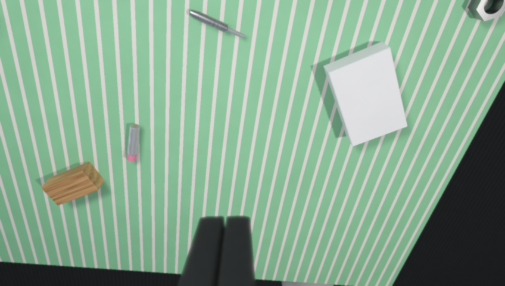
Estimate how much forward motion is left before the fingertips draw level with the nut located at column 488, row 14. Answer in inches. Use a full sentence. The along-axis distance from the fingertips to the nut located at column 488, row 14 works out to 9.7 in.
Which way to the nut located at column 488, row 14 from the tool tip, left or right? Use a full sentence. From the hand's current position, the nut located at column 488, row 14 is to the right.
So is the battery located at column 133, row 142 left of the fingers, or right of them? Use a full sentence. To center on the battery located at column 133, row 142, the arm must translate left.
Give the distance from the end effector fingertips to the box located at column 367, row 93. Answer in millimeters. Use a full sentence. The separation between the fingertips and the box located at column 367, row 93 measures 265 mm.
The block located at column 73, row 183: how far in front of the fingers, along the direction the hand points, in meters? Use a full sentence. In the pointing direction, the distance still to close between the jaws and the block located at column 73, row 183 is 0.225 m.
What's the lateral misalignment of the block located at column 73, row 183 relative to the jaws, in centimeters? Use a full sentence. Laterally, the block located at column 73, row 183 lies away from the gripper tips by 19.5 cm to the left.
